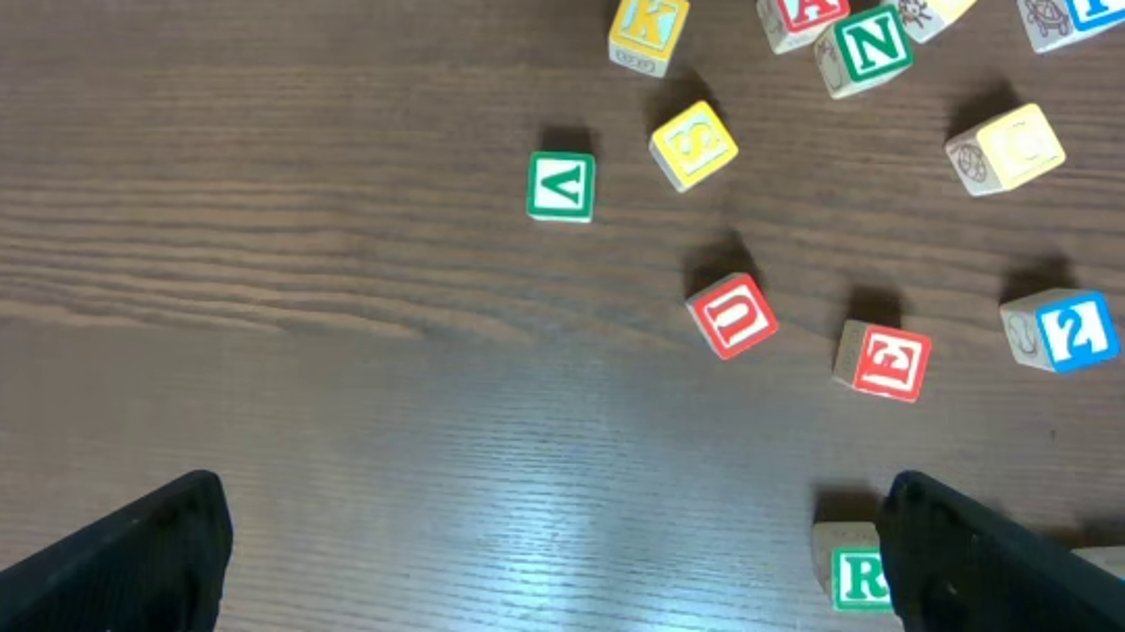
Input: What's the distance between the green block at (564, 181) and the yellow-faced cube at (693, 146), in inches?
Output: 2.4 inches
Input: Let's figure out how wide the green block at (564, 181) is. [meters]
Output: 0.030 meters
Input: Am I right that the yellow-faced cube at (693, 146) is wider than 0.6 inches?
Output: yes
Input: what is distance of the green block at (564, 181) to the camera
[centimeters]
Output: 31.7 centimeters
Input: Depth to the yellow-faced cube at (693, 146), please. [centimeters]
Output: 31.2 centimeters
